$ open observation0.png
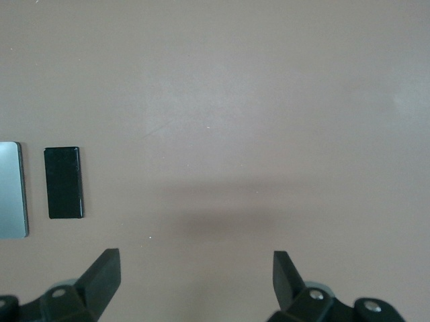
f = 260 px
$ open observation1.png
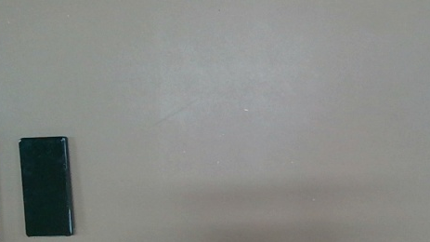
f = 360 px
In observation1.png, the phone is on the left.
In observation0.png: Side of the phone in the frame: left.
